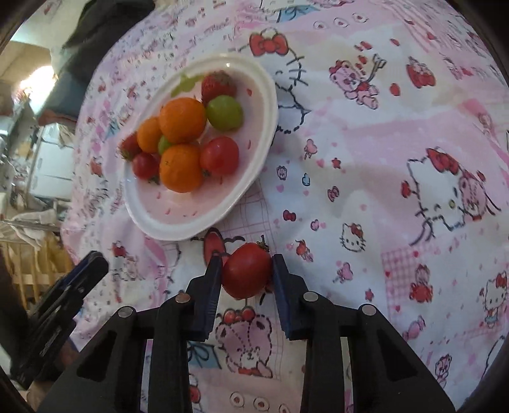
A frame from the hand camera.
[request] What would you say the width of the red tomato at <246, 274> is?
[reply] Something like 3.0 centimetres.
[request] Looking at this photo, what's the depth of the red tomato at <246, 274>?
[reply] 11.1 centimetres or so.
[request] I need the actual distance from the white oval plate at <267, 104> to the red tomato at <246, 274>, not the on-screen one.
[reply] I get 11.9 centimetres.
